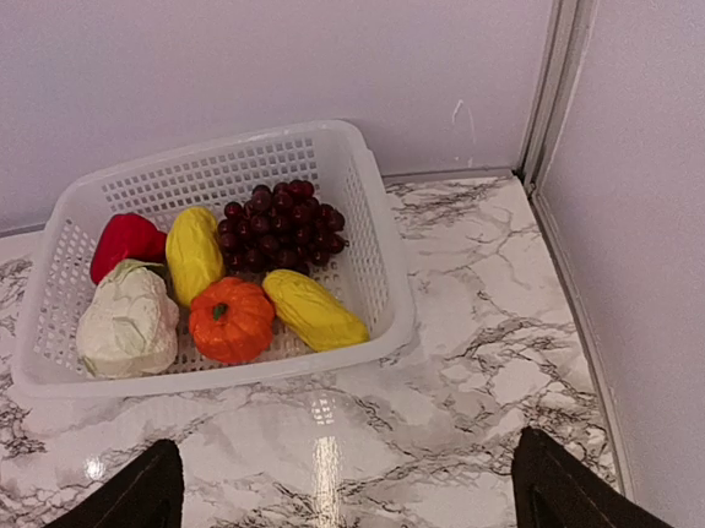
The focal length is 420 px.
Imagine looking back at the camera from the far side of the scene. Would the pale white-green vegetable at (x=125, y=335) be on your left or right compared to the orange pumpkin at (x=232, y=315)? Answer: right
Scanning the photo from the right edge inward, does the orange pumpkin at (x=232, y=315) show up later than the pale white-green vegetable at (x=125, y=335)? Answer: no
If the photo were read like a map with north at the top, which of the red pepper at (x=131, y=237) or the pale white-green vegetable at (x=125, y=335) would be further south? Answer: the pale white-green vegetable
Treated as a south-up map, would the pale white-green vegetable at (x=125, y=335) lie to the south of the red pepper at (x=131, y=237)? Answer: no
